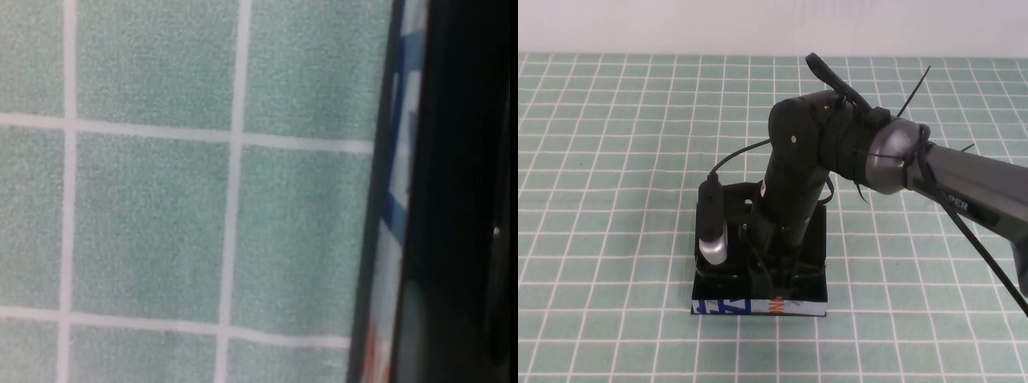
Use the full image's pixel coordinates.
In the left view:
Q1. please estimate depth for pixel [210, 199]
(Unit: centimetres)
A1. Pixel [210, 199] is at a depth of 16.9 cm.

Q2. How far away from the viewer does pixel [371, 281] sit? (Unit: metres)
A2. Measured from the camera, pixel [371, 281] is 0.168 m away.

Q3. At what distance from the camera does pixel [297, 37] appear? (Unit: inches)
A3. The camera is separated from pixel [297, 37] by 6.3 in.

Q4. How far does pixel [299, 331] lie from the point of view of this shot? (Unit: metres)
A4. The distance between the lens and pixel [299, 331] is 0.172 m.

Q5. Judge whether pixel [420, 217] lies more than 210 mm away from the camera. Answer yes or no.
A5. no

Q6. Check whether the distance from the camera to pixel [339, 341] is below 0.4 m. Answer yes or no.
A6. yes

